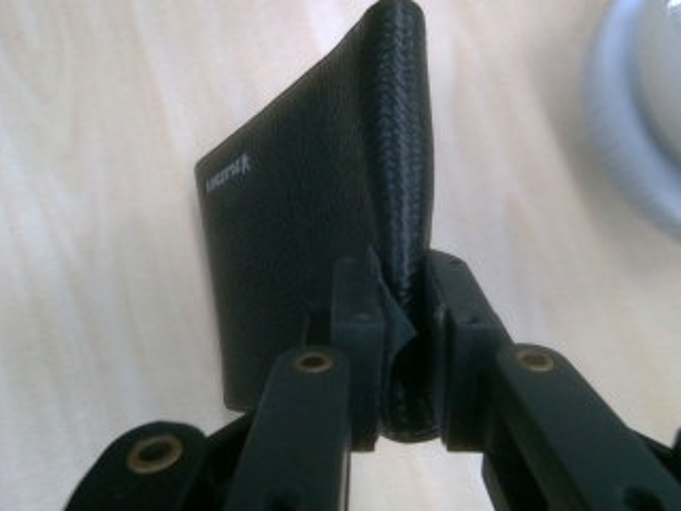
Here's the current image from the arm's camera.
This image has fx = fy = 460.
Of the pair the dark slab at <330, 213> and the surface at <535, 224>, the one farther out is the surface at <535, 224>.
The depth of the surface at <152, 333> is 8 inches.
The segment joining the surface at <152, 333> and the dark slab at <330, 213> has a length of 5 inches.
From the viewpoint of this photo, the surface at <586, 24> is 10 inches away.
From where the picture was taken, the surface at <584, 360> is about 8 inches away.
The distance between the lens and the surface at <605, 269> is 9 inches.
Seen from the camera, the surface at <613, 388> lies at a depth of 8 inches.
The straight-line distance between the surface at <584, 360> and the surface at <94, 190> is 9 inches.
